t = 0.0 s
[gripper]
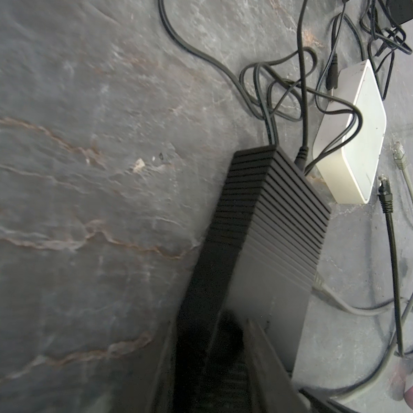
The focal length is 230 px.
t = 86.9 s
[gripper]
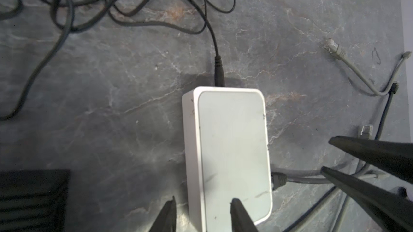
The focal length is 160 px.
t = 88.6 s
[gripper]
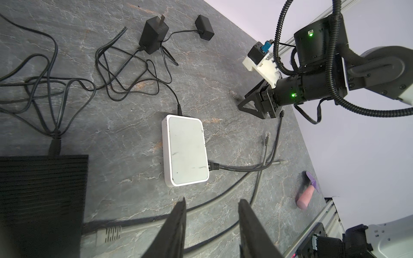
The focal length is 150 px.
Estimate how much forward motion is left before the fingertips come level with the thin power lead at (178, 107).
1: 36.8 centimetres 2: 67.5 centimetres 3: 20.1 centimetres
3: 20.1 centimetres

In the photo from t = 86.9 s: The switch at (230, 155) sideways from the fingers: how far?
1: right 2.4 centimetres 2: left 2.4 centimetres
1: right 2.4 centimetres

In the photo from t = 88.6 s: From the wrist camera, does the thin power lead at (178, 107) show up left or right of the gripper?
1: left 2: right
1: left

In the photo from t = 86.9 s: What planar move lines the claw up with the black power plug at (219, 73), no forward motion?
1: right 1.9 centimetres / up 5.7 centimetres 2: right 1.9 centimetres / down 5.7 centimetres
1: right 1.9 centimetres / up 5.7 centimetres

